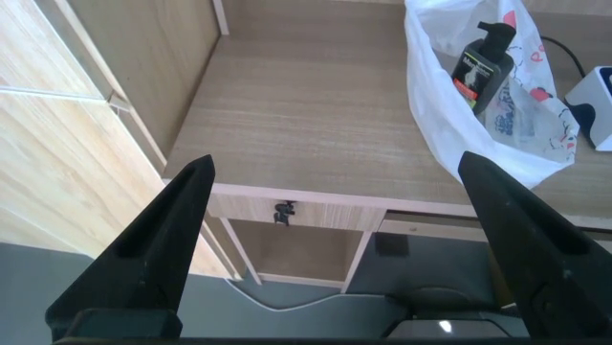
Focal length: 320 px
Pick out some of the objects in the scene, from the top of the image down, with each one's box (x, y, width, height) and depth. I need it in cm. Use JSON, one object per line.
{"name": "white plastic bag", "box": [404, 0, 175, 188], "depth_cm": 45.2}
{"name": "black pump bottle", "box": [451, 22, 65, 93], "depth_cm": 42.0}

